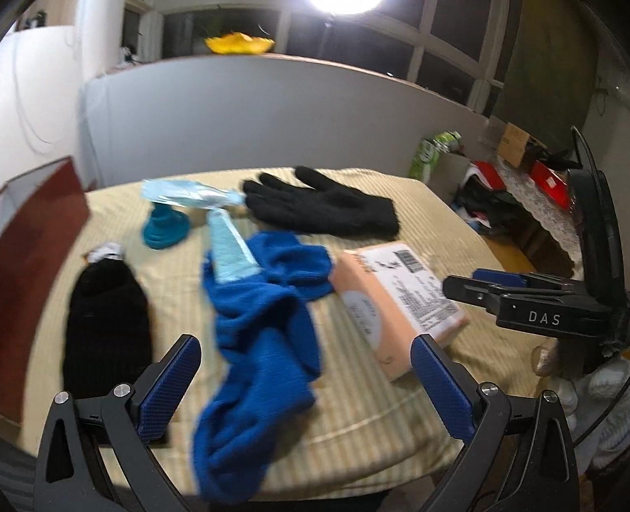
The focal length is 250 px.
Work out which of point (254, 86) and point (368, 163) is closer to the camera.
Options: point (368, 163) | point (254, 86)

point (254, 86)

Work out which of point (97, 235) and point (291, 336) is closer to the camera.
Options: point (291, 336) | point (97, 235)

point (291, 336)

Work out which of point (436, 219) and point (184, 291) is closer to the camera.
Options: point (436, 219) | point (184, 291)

point (184, 291)

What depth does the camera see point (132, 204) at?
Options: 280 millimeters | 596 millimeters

280 millimeters

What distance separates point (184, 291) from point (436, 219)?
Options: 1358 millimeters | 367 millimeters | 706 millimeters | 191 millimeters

367 millimeters

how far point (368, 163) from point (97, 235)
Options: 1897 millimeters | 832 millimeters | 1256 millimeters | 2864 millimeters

832 millimeters

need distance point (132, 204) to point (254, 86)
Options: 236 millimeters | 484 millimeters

484 millimeters

